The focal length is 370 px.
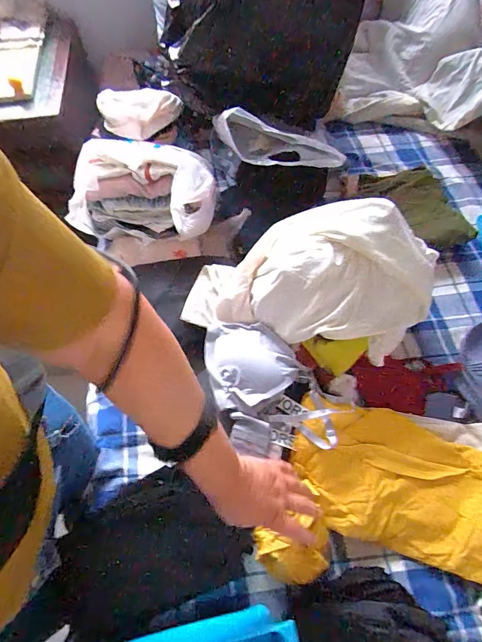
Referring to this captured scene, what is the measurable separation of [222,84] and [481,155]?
26.35 inches

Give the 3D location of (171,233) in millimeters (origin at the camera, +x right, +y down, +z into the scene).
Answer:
(-144, -181, 774)

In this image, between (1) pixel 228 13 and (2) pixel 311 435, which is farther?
(1) pixel 228 13

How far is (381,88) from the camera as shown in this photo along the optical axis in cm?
108.5

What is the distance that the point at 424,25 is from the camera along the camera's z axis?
1.085 metres

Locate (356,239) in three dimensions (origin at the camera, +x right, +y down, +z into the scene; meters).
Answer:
(0.165, -0.116, 0.534)

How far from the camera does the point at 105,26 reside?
1.046 metres

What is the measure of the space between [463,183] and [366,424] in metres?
0.732

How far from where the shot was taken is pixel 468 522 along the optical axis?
543mm

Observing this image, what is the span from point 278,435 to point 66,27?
1.272 metres

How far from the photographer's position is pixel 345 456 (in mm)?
564

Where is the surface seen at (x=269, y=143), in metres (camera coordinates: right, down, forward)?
(0.059, -0.368, 0.777)

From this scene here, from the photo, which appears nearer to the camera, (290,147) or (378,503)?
(378,503)

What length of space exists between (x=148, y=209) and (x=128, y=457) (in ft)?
1.549

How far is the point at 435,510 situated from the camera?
553mm

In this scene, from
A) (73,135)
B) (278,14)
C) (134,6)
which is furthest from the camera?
(73,135)

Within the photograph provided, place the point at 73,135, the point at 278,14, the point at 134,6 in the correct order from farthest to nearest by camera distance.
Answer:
1. the point at 73,135
2. the point at 134,6
3. the point at 278,14

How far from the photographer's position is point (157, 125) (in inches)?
37.21

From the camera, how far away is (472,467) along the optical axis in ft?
1.862

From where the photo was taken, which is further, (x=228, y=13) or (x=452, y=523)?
(x=228, y=13)

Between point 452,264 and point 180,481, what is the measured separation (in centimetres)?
70.7

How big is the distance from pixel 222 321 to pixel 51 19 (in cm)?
107.5

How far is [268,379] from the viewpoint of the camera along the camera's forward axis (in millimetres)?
561
